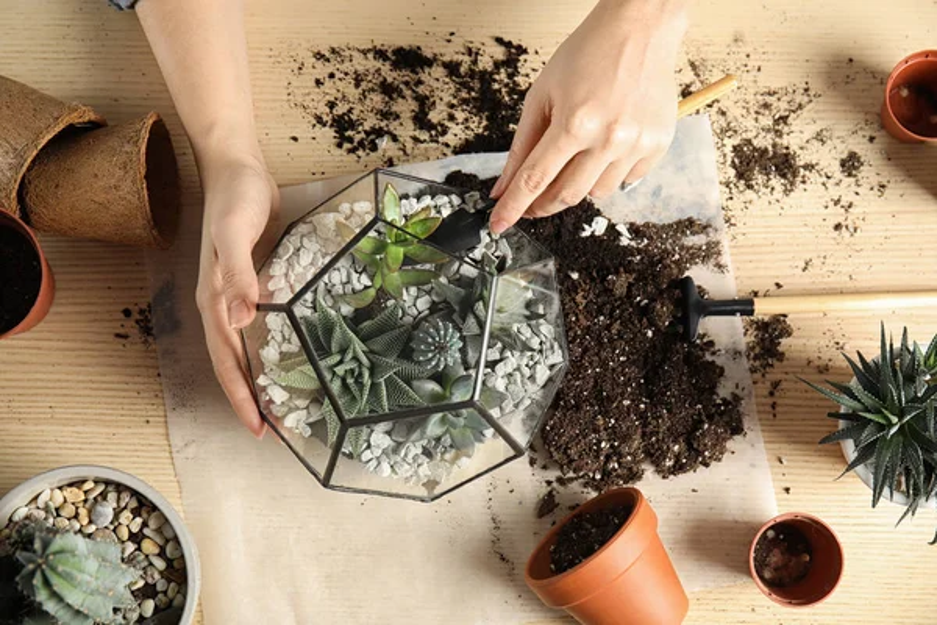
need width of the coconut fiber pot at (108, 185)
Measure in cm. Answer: 10.2
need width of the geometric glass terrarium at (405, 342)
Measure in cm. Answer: 19.7
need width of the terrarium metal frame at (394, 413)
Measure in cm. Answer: 20.2
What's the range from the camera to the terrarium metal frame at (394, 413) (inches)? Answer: 29.2
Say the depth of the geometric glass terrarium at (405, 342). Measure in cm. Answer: 74.6
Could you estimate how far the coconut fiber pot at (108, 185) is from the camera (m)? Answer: 0.822
